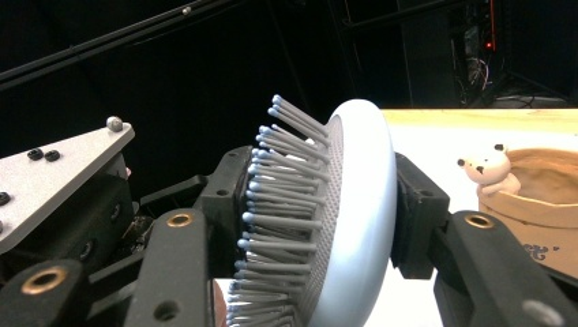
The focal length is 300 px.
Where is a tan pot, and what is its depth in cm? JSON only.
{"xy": [536, 213], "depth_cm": 19.2}
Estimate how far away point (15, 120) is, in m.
0.846
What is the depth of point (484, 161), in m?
0.206
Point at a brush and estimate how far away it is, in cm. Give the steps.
Position in the image: (315, 241)
Edge pixels: (246, 204), (393, 229)
Apparent span = sqrt((393 - 246)^2 + (229 - 204)^2) = 149 px
Physical span: about 3.9 cm
Distance = focal length * physical span / apparent span = 300 * 3.9 / 149 = 7.9 cm
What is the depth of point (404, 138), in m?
0.471
